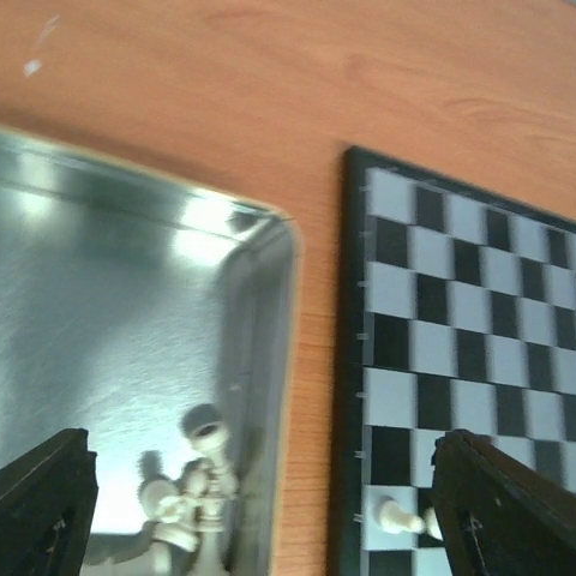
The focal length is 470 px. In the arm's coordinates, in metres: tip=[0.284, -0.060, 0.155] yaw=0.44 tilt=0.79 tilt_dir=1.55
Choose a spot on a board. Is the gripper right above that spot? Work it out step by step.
Board: pixel (487, 311)
Spot straight below the gripper: (144, 433)
Error right in the picture: about 0.222 m
Error up in the picture: about 0.075 m
Picture right, in the arm's axes = (cos(yaw), sin(yaw)) = (cos(0.44), sin(0.44)) = (0.905, 0.426)
Picture up, in the arm's axes = (-sin(yaw), cos(yaw)) = (-0.426, 0.905)
Move = error right * picture right + error up * picture up = 0.222 * (0.905, 0.426) + 0.075 * (-0.426, 0.905) = (0.169, 0.162) m
New position = tip + move = (0.284, -0.060) + (0.169, 0.162) = (0.453, 0.102) m
Distance to move = sqrt(0.169^2 + 0.162^2) = 0.234 m
Lined up (within 0.02 m)? 0.234 >= 0.02, so no
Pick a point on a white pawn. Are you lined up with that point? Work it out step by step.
White pawn: pixel (395, 521)
Spot straight below the gripper: (144, 433)
Error right in the picture: about 0.128 m
Error up in the picture: about -0.046 m
Picture right, in the arm's axes = (cos(yaw), sin(yaw)) = (cos(0.44), sin(0.44)) = (0.905, 0.426)
Picture up, in the arm's axes = (-sin(yaw), cos(yaw)) = (-0.426, 0.905)
Move = error right * picture right + error up * picture up = 0.128 * (0.905, 0.426) + (-0.046) * (-0.426, 0.905) = (0.135, 0.013) m
New position = tip + move = (0.284, -0.060) + (0.135, 0.013) = (0.419, -0.047) m
Distance to move = sqrt(0.135^2 + 0.013^2) = 0.136 m
Lined up (within 0.02 m)? 0.136 >= 0.02, so no
